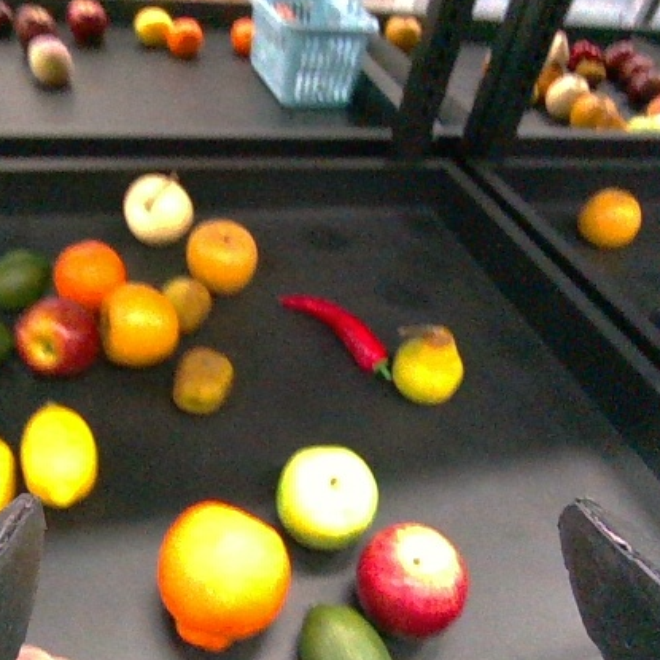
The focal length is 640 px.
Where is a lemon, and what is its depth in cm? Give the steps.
Position in the image: (59, 454)
Endpoints: (58, 404), (58, 508)
Size in the image = 508 - 404 = 104 px
Physical size ≈ 9.2 cm
Distance from the camera = focal length · physical size / size in the image = 640 · 9.2 / 104 = 56.6 cm
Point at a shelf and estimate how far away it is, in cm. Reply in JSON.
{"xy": [531, 419], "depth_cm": 69.1}
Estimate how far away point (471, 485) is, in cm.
61.5
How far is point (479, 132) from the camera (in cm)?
104.3
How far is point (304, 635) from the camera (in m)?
0.46
